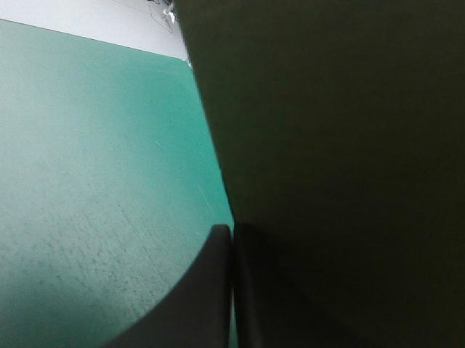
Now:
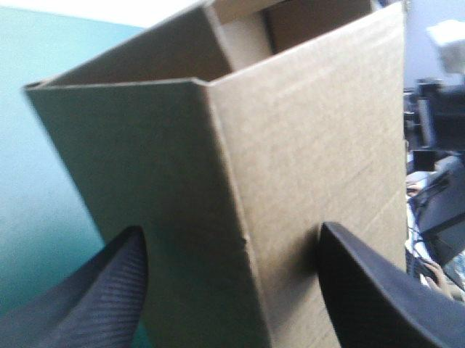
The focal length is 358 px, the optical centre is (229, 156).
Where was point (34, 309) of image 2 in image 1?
on the gripper
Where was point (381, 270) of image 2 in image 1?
on the gripper
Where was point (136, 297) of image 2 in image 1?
on the gripper
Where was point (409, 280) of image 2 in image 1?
on the gripper
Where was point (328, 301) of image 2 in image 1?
on the gripper
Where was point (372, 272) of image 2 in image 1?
on the gripper
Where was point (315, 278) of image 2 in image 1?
on the gripper
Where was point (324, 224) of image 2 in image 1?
on the gripper
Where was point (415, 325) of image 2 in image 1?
on the gripper
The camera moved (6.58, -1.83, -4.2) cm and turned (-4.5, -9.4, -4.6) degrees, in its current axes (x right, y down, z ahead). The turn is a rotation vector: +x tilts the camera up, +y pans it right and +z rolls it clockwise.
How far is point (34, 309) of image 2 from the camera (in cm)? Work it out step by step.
Same point in image 1: it moves with the camera, so can't triangulate
Depth ≈ 7.2 cm
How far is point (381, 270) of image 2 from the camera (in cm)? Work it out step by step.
Same point in image 1: it moves with the camera, so can't triangulate
Depth ≈ 8.6 cm
